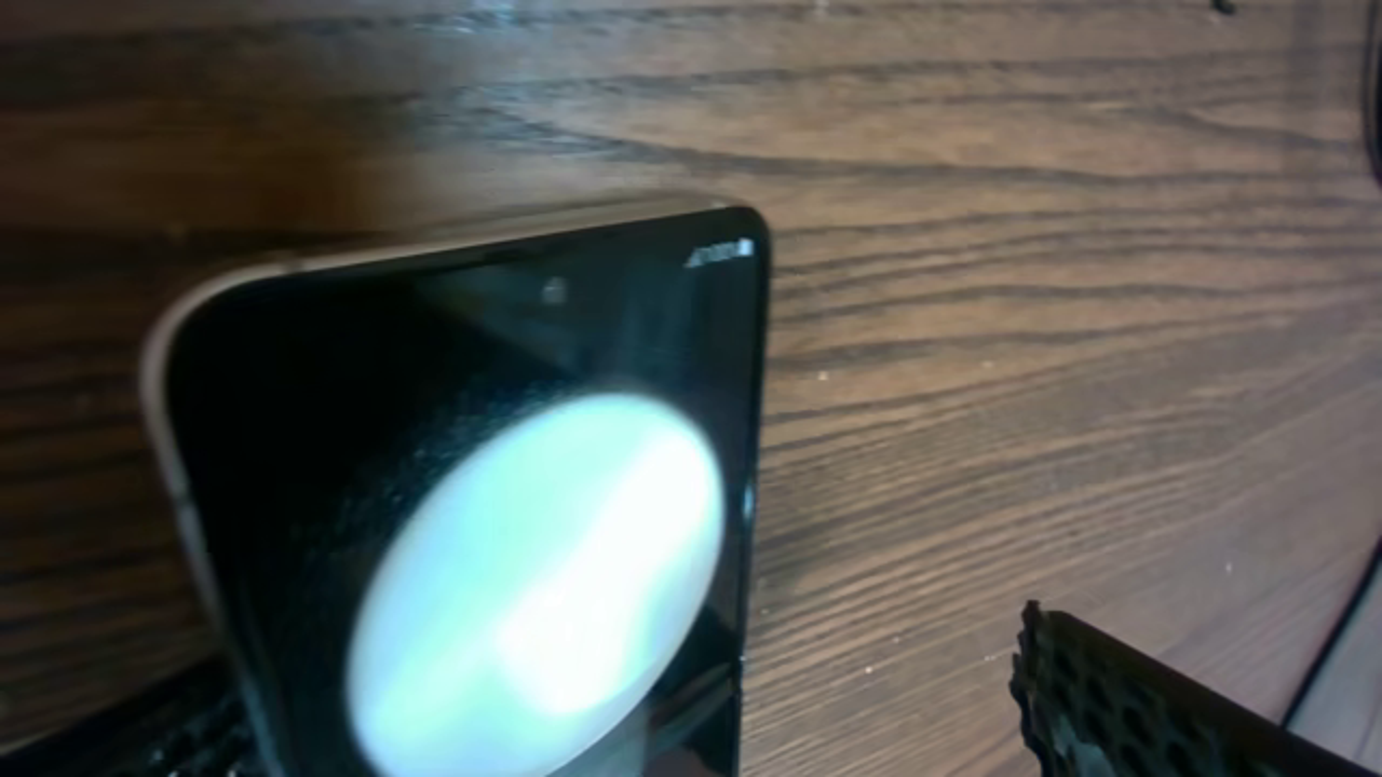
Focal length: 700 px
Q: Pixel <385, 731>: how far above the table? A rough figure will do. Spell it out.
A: two centimetres
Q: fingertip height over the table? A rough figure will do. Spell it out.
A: two centimetres
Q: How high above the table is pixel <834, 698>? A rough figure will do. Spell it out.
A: zero centimetres
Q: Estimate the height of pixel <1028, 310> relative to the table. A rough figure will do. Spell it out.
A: zero centimetres
